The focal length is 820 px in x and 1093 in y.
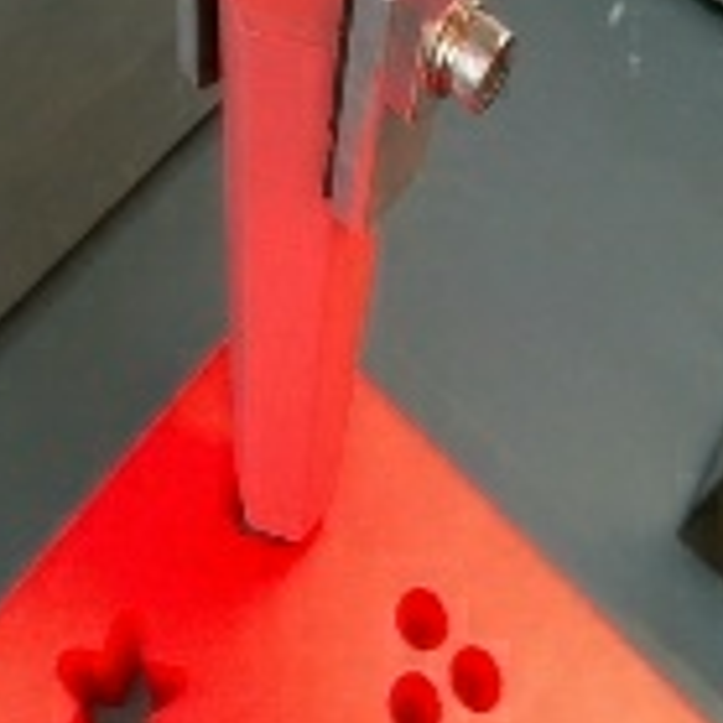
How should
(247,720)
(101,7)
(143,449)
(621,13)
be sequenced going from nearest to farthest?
(247,720), (143,449), (101,7), (621,13)

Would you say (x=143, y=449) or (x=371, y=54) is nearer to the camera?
(x=371, y=54)

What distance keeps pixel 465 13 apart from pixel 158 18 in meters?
0.294

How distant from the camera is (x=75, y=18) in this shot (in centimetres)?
34.0

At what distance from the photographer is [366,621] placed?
0.259 m

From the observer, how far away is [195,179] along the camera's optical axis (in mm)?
381

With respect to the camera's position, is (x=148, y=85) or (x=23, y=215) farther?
(x=148, y=85)

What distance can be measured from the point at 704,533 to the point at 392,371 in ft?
0.413

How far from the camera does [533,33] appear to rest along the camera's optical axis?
1.475 ft

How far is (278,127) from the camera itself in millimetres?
136

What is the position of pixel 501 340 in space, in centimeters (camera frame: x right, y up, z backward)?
(6.0, 0.8, -36.8)

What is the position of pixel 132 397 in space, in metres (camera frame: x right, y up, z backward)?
(-0.095, -0.012, -0.333)

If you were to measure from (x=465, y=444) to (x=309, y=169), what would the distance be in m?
0.218

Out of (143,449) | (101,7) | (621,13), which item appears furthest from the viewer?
(621,13)

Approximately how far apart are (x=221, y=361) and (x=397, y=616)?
89 millimetres

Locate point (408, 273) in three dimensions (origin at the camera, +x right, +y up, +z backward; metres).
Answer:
(0.020, 0.031, -0.376)

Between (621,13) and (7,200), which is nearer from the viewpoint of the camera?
(7,200)

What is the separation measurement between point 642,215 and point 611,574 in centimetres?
14.1

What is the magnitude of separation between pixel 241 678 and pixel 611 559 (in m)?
0.159

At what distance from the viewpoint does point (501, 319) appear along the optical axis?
14.68 inches

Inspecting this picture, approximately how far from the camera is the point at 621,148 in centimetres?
42.3

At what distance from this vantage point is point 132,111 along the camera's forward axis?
14.28 inches

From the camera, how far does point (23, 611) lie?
244 mm
